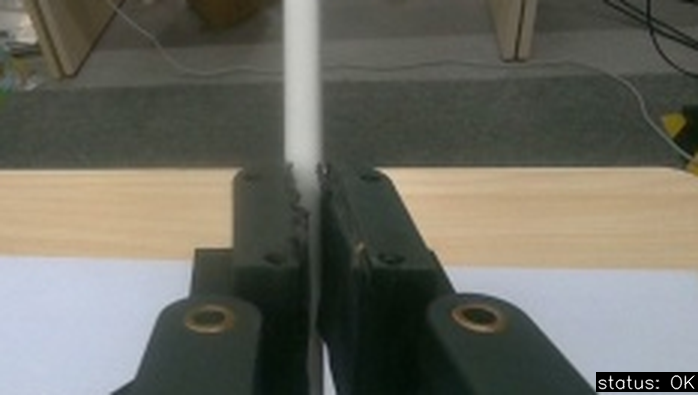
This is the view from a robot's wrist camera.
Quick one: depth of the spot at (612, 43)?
1.72 m
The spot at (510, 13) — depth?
1.62 m
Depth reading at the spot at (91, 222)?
0.39 m
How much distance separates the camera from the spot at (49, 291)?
0.33 m
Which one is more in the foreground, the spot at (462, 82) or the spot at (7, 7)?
the spot at (462, 82)
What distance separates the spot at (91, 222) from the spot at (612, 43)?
1.60 m
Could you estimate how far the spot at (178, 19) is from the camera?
1.94 m
